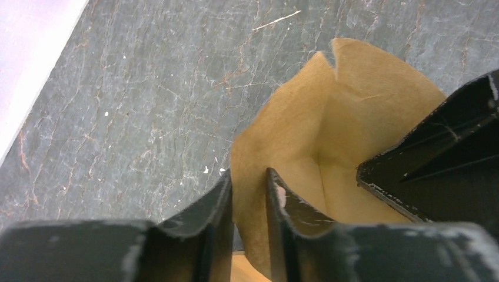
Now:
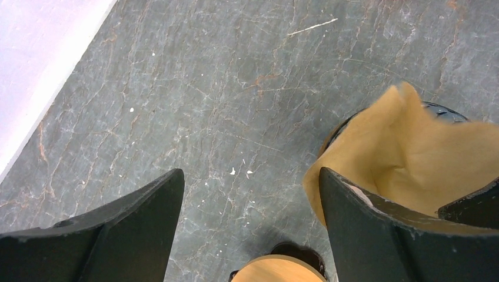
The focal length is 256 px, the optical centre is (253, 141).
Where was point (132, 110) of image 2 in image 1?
[106, 114]
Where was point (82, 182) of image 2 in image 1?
[63, 188]
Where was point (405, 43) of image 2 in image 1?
[368, 32]
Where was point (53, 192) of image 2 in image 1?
[36, 199]
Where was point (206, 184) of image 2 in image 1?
[181, 183]
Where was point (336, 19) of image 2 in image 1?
[299, 11]
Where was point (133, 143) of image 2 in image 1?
[110, 146]
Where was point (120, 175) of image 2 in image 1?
[99, 179]
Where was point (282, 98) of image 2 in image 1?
[250, 94]
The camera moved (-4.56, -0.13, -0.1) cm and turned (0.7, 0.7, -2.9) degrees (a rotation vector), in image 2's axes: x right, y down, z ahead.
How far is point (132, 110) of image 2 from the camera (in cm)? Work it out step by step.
Match in image 1: (106, 114)
Lens distortion: small
With the camera's turn undone = (106, 114) rotated by (-0.7, -0.7, 2.9) degrees = (104, 109)
Parallax in x = 104 − 132 = -28 px
Pixels from centre = 104 − 253 = -149 px
Depth = (focal length × move right − pixels from centre × move ahead) / parallax = (256 × (-4.56) − (-149) × (-0.1)) / (-28) = (-1167.36 − 14.9) / (-28) = -1182.26 / (-28) = 42.2 cm
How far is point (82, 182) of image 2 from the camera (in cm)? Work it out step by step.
Match in image 1: (63, 188)
Lens distortion: small
With the camera's turn undone = (63, 188) rotated by (-0.7, -0.7, 2.9) degrees = (55, 182)
Parallax in x = 55 − 82 = -27 px
Pixels from centre = 55 − 253 = -198 px
Depth = (focal length × move right − pixels from centre × move ahead) / parallax = (256 × (-4.56) − (-198) × (-0.1)) / (-27) = (-1167.36 − 19.8) / (-27) = -1187.16 / (-27) = 44.0 cm
